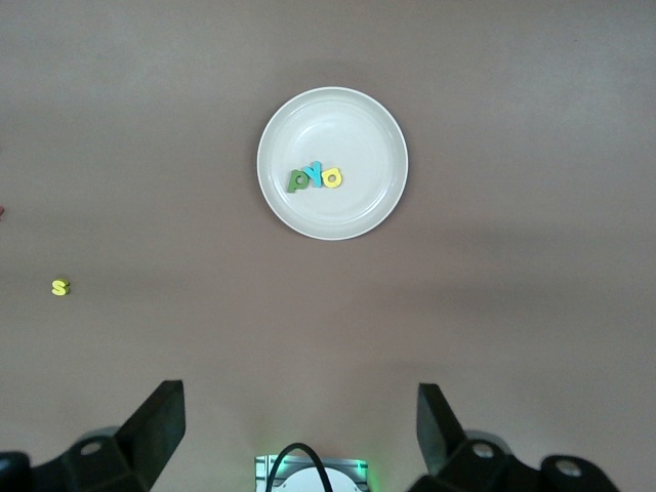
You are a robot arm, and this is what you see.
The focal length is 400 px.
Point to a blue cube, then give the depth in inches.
Not in frame.

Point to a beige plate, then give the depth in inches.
(359, 134), 21 inches

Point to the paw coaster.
Can't see any paw coaster.

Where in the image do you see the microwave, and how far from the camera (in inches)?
Not in frame.

